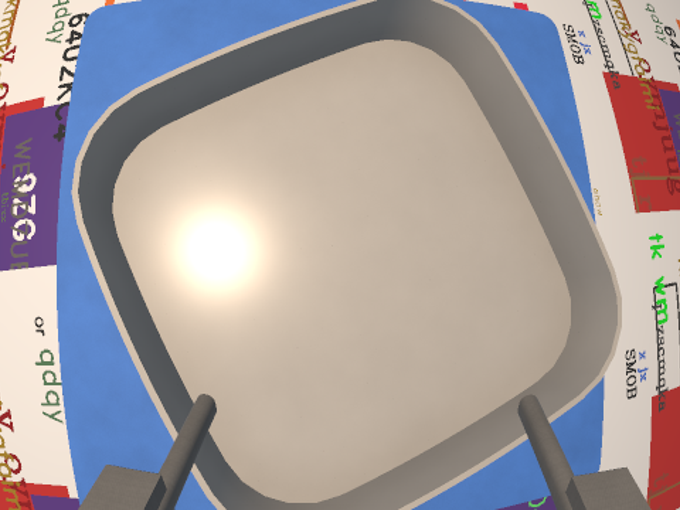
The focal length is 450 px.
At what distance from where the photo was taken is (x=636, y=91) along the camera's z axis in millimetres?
353

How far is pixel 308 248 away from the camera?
0.980 feet

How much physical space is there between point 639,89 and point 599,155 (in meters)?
0.104

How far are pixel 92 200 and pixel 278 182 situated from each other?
0.124 meters

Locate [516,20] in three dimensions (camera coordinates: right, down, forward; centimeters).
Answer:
(15.7, -20.9, 34.3)

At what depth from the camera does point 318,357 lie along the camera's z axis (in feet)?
0.957

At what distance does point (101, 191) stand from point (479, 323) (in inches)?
10.78

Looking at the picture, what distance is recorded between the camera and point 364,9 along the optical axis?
26.9cm

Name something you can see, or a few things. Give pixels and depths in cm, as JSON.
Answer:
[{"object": "bin", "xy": [347, 257], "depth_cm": 30.1}]

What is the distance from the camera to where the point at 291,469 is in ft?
0.923

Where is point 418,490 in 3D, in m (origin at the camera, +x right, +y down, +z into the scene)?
(0.047, 0.142, 0.242)

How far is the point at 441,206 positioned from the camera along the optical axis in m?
0.312

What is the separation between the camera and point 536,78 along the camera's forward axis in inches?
13.30

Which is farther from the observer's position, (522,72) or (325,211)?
(522,72)

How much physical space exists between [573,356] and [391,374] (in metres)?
0.136

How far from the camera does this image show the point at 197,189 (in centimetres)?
29.5
